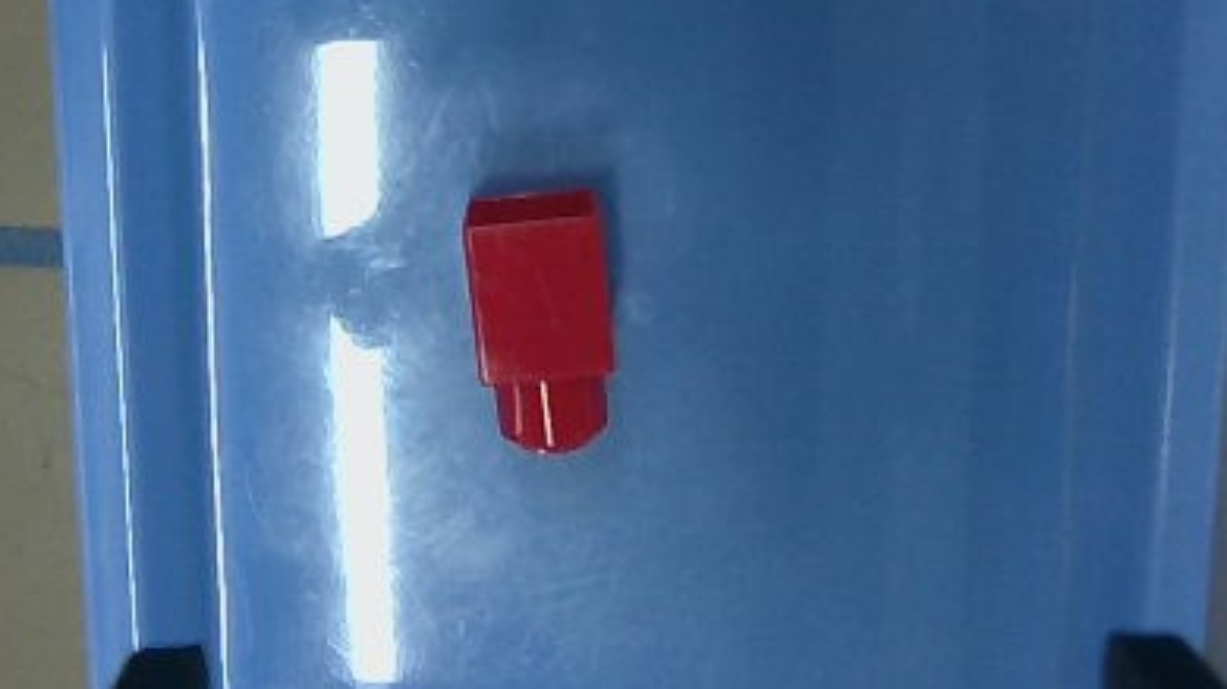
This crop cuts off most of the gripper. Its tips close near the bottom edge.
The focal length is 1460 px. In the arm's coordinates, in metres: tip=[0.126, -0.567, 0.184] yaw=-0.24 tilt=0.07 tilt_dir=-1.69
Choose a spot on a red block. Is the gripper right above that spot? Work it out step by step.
Red block: at (539, 319)
Going straight down, the gripper lands at: (586, 290)
Gap right in the picture ≈ -0.010 m
Gap up in the picture ≈ -0.007 m
Picture right, in the arm's axes = (cos(yaw), sin(yaw)) = (cos(-0.24), sin(-0.24)) = (0.971, -0.238)
Picture up, in the arm's axes = (-sin(yaw), cos(yaw)) = (0.238, 0.971)
Move = gap right × picture right + gap up × picture up = -0.010 × (0.971, -0.238) + (-0.007) × (0.238, 0.971) = (-0.011, -0.004) m
New position = tip + move = (0.126, -0.567) + (-0.011, -0.004) = (0.115, -0.571) m
Distance to move = √((-0.011)² + (-0.004)²) = 0.012 m
Lined up (within 0.02 m)? 0.012 < 0.02, so yes
